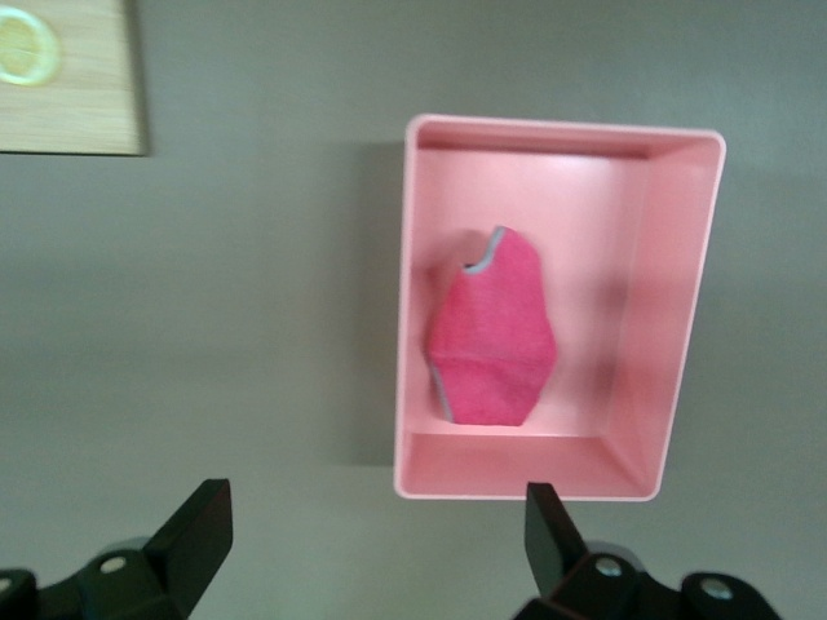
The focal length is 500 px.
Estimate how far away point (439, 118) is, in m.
0.372
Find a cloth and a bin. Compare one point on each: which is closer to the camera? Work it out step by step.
Cloth: at (490, 339), depth ~ 46.7 cm
Bin: at (560, 131), depth ~ 39.3 cm
Compare the depths: 39.3 < 46.7
Answer: bin
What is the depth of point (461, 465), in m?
0.494
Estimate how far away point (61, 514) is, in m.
0.546
